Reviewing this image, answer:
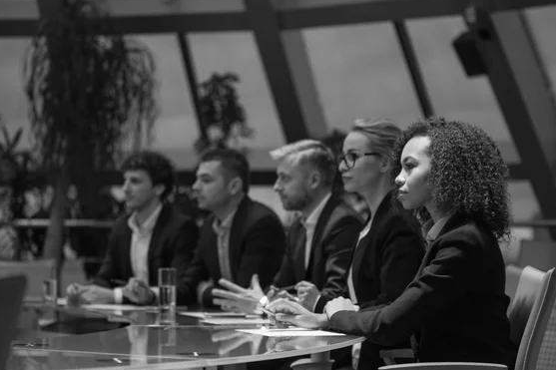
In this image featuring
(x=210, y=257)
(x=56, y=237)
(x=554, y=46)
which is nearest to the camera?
(x=210, y=257)

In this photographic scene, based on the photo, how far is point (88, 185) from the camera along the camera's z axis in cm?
1157

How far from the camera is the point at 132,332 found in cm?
433

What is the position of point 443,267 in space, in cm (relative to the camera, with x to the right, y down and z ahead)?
(42, 21, 381)

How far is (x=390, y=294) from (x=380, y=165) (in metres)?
0.72

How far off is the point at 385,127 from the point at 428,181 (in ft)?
4.39

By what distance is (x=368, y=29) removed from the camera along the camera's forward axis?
1545 centimetres

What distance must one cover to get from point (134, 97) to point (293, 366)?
7154mm

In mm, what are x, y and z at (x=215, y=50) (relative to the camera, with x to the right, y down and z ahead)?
(-678, -1453, 16342)

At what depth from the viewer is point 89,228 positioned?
1367cm

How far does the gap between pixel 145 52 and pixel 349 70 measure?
447 centimetres

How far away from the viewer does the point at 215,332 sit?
4323 mm

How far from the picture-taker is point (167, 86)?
54.7 feet

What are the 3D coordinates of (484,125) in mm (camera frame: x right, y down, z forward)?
(2152, -624, 15783)

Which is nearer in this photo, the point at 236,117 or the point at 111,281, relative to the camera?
the point at 111,281

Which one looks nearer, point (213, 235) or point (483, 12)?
point (213, 235)

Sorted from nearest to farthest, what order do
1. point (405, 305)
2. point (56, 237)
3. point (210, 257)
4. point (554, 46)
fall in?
1. point (405, 305)
2. point (210, 257)
3. point (56, 237)
4. point (554, 46)

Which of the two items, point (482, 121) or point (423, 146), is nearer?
point (423, 146)

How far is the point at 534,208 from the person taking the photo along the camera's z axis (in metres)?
16.2

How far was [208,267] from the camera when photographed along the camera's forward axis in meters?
6.95

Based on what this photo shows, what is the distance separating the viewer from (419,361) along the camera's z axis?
155 inches

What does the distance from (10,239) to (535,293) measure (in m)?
9.45

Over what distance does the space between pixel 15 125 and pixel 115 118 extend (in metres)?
5.35
